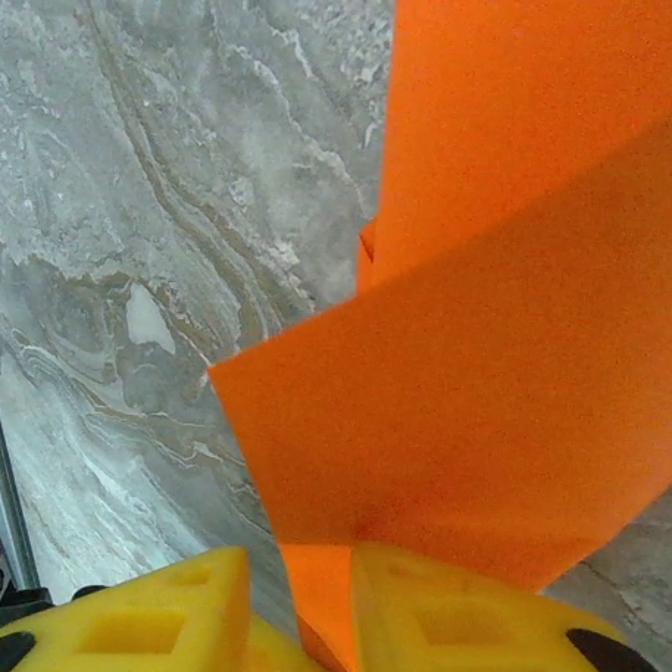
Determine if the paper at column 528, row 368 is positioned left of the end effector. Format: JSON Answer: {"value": false}
